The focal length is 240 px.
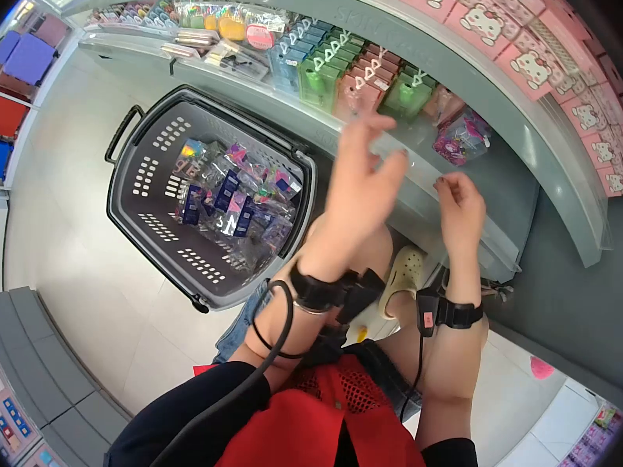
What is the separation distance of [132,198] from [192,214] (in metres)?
0.187

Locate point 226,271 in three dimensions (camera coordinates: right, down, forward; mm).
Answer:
(-208, 93, 565)

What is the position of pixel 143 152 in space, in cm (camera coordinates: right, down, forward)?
(-43.4, -21.6, 49.0)

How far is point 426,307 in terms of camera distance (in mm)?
296

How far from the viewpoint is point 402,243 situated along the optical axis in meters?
0.815

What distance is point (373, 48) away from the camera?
30.8 centimetres

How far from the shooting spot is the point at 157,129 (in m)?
0.486

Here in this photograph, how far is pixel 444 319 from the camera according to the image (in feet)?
0.943

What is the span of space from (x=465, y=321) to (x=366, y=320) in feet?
1.939

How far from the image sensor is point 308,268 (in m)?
0.235

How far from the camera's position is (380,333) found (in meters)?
0.829

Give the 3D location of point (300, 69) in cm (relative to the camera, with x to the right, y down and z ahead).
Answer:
(-1.4, -25.7, 31.4)

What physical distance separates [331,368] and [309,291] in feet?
0.531

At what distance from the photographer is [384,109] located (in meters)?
0.423

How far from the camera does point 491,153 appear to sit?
0.417 metres
